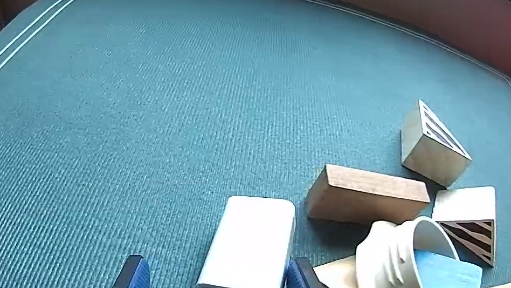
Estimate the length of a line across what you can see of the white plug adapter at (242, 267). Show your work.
True size ≈ 2.8 cm
Edges: (206, 259), (283, 276)
Size in the image = sqrt((283 - 206)^2 + (276 - 259)^2) = 79 px
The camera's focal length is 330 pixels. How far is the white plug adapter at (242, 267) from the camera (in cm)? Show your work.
Distance = focal length * true size / size in the image = 330 * 2.8 / 79 = 11.7 cm
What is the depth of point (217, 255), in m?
0.115
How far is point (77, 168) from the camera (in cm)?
16.2
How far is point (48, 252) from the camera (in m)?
0.131
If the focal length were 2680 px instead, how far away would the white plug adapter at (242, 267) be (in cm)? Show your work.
Distance = focal length * true size / size in the image = 2680 * 2.8 / 79 = 95.0 cm
